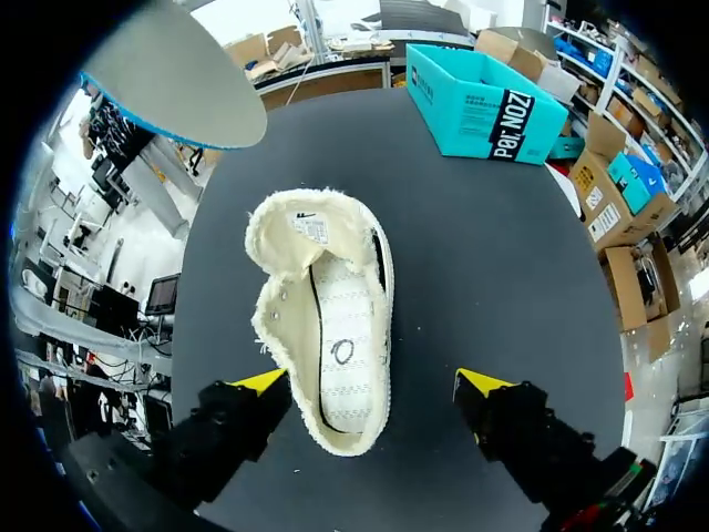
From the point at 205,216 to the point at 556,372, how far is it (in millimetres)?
591

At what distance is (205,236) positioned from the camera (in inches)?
12.50

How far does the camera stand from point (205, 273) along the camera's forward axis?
0.289 metres

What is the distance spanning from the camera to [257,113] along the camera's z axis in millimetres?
121

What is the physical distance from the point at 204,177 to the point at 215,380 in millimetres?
2213

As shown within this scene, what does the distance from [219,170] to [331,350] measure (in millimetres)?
463

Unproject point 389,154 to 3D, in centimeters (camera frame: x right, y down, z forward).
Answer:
(3.3, -21.2, 34.3)

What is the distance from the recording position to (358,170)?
0.333 m

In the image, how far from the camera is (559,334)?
0.214m

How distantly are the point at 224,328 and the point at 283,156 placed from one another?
12.62 inches

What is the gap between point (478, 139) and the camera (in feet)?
0.952

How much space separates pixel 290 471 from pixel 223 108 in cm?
32.8

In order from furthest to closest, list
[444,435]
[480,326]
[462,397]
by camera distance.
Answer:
[480,326]
[444,435]
[462,397]

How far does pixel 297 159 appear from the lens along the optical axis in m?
0.363

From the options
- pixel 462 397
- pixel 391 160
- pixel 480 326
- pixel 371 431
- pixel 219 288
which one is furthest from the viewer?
pixel 391 160

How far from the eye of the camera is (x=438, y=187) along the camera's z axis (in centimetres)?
30.7

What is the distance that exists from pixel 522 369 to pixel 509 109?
14.00 inches

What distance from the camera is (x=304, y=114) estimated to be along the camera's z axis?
17.38 inches

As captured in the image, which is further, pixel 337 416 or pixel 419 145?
pixel 419 145

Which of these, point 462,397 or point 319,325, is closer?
point 462,397

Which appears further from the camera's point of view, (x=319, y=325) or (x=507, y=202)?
(x=507, y=202)

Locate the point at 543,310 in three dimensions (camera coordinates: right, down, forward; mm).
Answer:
(214, 35, 227)

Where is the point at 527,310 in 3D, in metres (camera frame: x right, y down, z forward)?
(0.188, 0.034, 0.230)
